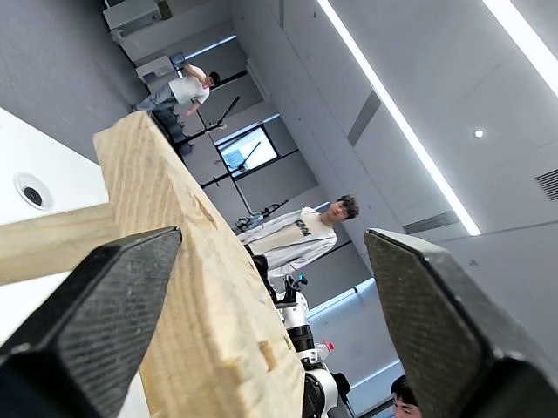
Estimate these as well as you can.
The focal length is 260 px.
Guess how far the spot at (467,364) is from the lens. 2.2 inches
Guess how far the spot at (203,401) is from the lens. 3.1 inches
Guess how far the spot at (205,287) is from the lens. 4.0 inches
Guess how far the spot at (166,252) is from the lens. 3.7 inches
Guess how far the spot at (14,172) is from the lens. 14.2 inches
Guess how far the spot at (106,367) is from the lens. 2.4 inches
